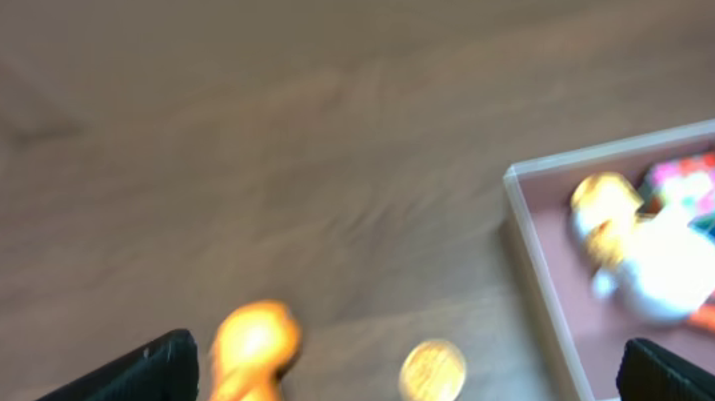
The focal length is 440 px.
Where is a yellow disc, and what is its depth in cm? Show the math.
Pixel: (431, 379)
Endpoints: (405, 363), (460, 391)
Size in pixels = √((460 − 405)² + (391 − 363)²) = 62 px
Actual size ≈ 5.0 cm
Distance from the camera = focal length × actual size / size in pixels = 440 × 5.0 / 62 = 35.5 cm
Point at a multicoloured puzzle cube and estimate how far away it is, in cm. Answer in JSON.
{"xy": [692, 181], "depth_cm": 37.1}
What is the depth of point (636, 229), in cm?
35.3
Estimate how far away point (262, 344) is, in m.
0.36
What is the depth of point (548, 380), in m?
0.36
